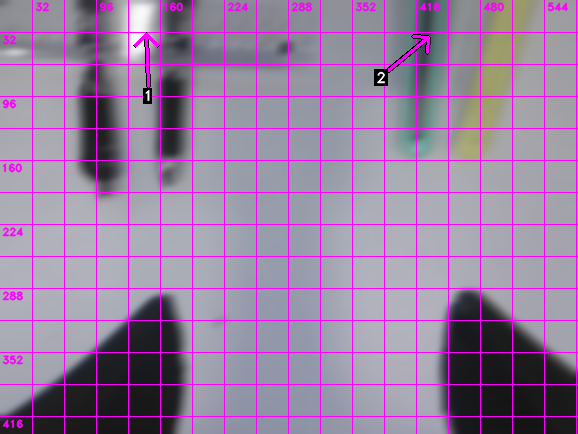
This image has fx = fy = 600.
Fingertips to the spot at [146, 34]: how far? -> 0.22 m in a straight line.
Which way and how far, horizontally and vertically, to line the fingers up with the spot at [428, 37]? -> 0.06 m right and 0.02 m up, then it's aligned.
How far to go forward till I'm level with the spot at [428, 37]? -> Approx. 0.18 m.
